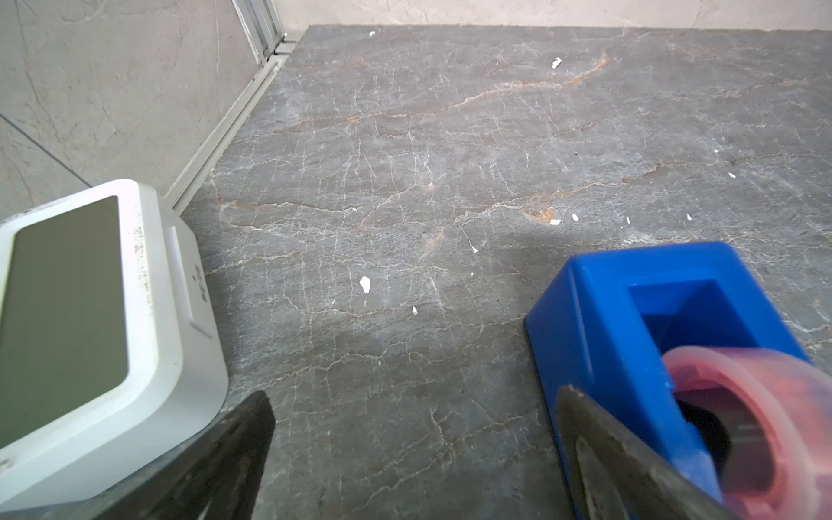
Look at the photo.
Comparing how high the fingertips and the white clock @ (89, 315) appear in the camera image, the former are lower.
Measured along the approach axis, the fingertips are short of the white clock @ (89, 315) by 0.039m.
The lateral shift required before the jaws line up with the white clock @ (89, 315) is 0.142m to the left.
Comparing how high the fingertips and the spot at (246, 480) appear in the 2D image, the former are higher.
